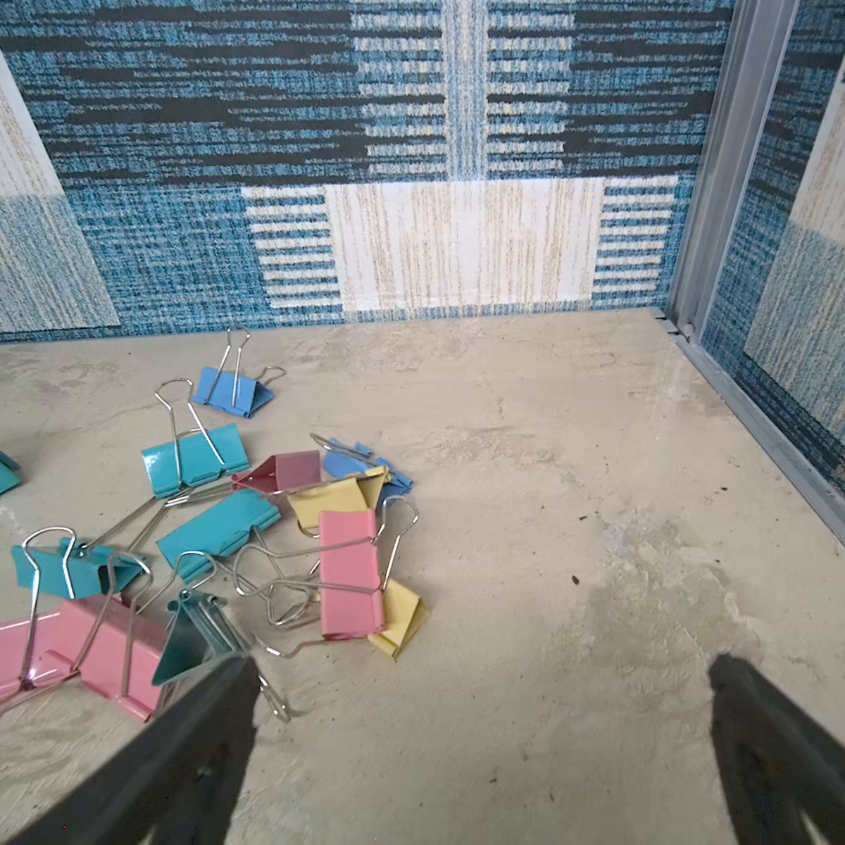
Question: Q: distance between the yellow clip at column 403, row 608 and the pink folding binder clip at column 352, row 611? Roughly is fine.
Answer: 2 cm.

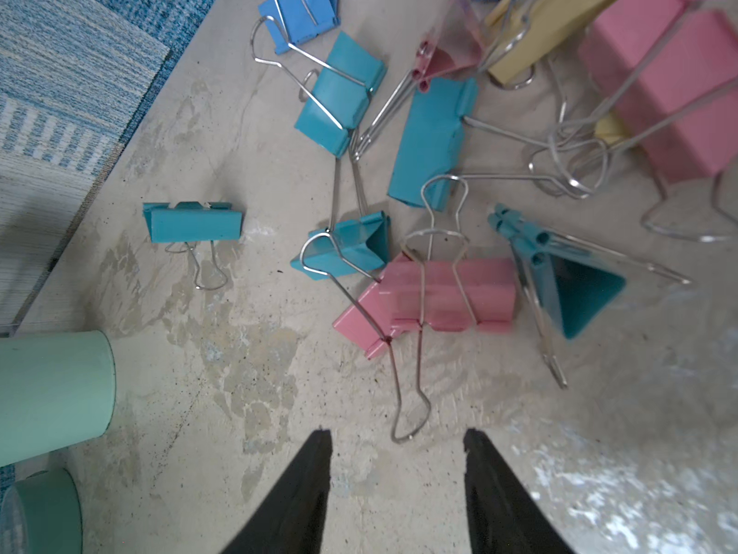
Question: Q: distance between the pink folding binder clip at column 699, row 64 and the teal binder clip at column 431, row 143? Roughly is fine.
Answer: 8 cm.

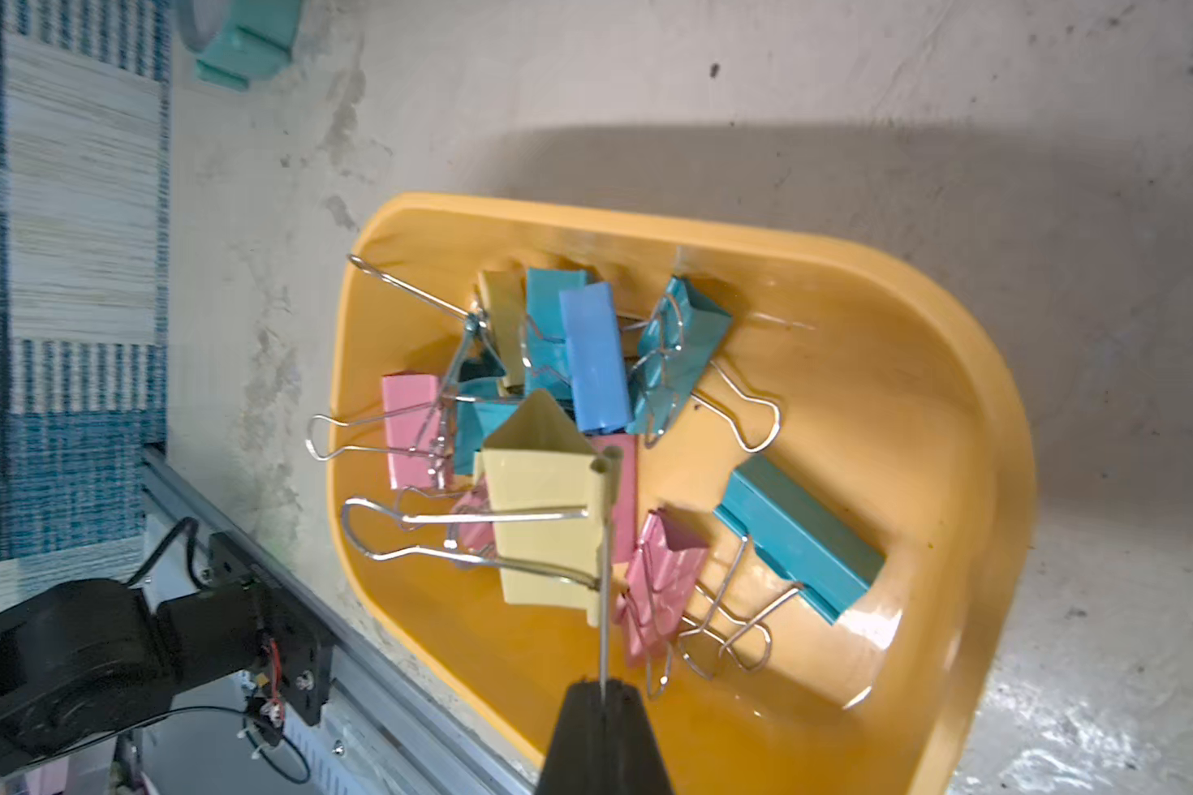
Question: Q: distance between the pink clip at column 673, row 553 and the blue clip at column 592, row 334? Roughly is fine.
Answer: 8 cm.

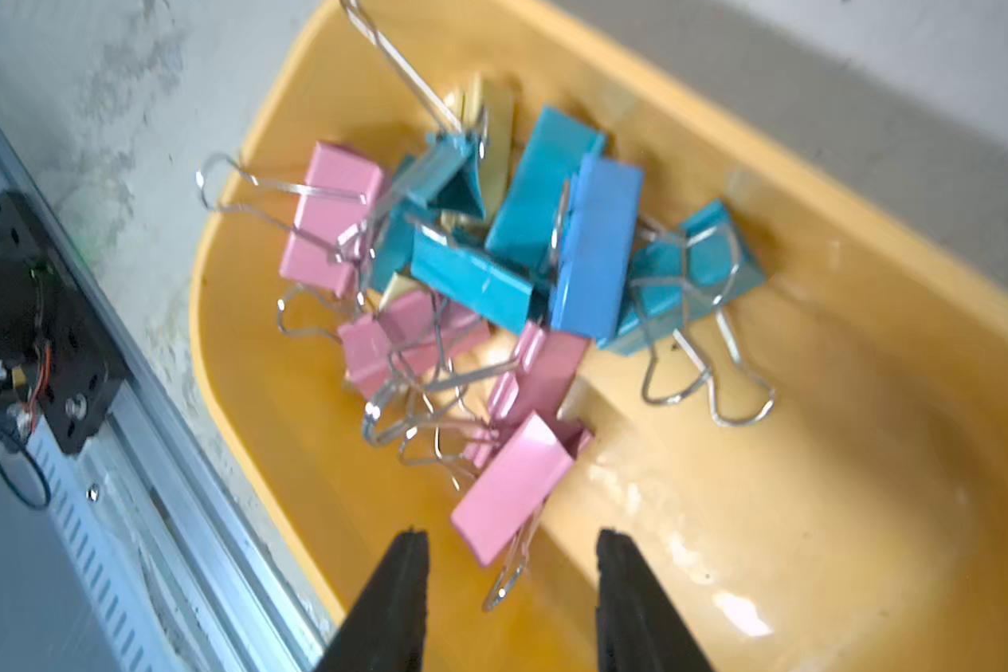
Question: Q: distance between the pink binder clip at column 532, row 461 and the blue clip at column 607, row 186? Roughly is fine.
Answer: 9 cm.

